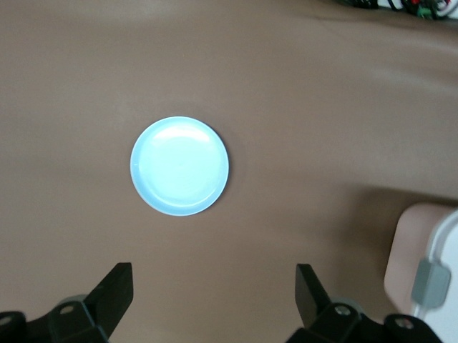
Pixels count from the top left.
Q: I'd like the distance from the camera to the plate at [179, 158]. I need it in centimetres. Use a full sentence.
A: The range from the camera to the plate at [179, 158] is 52.7 cm.
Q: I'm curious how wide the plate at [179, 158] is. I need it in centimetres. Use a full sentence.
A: Measured across, the plate at [179, 158] comes to 18.6 cm.
